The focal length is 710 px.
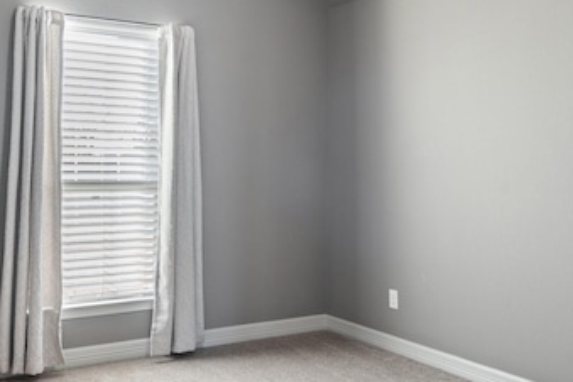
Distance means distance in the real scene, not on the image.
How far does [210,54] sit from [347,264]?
5.93 ft

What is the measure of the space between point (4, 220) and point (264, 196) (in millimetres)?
1819

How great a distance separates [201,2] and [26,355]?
8.29 feet

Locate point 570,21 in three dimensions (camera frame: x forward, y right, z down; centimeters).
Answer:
(363, 145, -87)

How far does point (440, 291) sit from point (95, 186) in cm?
225

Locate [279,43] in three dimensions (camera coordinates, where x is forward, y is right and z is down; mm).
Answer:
(5135, -51, -1086)

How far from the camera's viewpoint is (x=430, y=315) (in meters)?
4.51

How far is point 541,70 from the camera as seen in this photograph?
3.79m

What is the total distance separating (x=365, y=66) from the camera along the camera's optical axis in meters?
4.98

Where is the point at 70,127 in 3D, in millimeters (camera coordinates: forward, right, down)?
(4293, -1336, -392)

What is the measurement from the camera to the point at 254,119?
16.5ft

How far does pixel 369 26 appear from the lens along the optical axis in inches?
194

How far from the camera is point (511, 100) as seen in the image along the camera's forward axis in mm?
3962

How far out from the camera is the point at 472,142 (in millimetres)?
4207

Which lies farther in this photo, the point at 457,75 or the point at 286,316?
the point at 286,316

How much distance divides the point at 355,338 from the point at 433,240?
1.05 metres

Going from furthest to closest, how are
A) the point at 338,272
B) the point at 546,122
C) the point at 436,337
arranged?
the point at 338,272, the point at 436,337, the point at 546,122

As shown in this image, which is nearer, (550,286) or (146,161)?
(550,286)

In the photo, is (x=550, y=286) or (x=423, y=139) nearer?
(x=550, y=286)

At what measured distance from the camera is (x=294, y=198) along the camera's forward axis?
5.24 meters

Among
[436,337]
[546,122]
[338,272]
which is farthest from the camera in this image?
[338,272]

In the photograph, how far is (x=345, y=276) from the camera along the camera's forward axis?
5230 mm

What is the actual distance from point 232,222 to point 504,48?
84.5 inches
